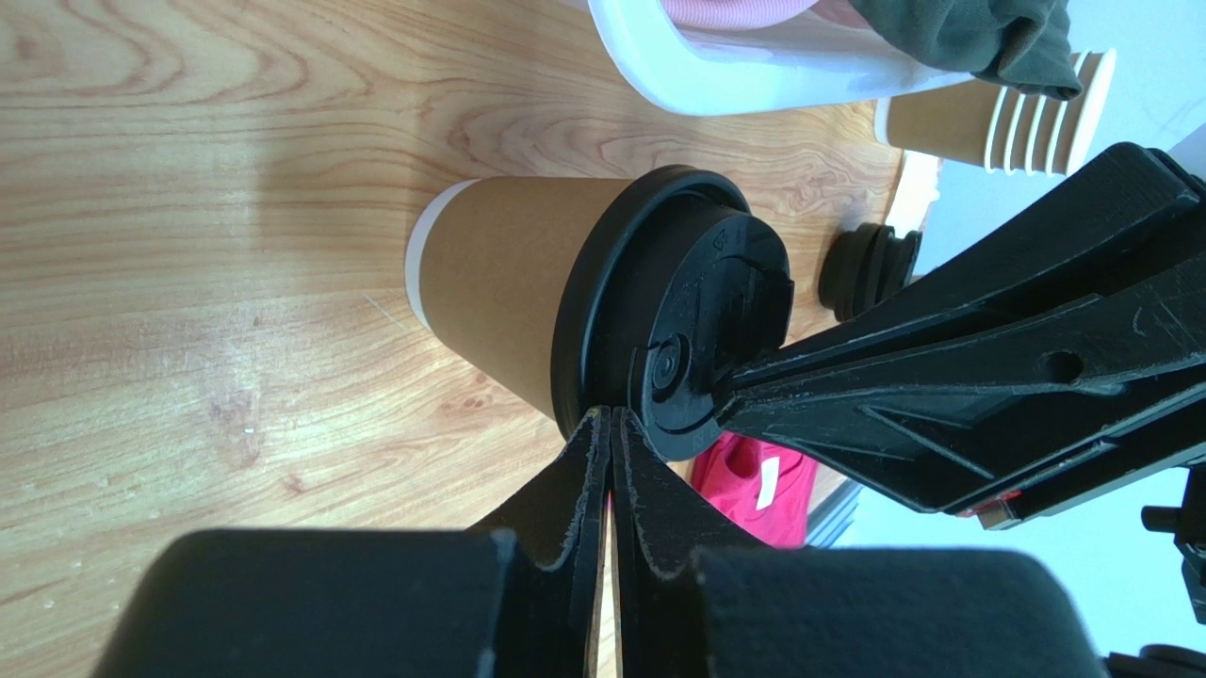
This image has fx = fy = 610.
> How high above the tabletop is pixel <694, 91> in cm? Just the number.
10.6
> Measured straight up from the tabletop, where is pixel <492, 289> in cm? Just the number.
5.1
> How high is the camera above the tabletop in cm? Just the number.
18.0
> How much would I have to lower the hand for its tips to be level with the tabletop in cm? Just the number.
9.8
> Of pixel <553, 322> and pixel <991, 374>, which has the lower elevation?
pixel <553, 322>
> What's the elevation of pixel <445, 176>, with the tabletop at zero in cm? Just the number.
0.0
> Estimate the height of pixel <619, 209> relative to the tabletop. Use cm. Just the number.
8.3
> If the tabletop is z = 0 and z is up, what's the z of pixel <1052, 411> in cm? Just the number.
18.1
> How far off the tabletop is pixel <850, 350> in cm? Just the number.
13.4
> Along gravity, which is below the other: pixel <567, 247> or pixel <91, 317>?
pixel <91, 317>
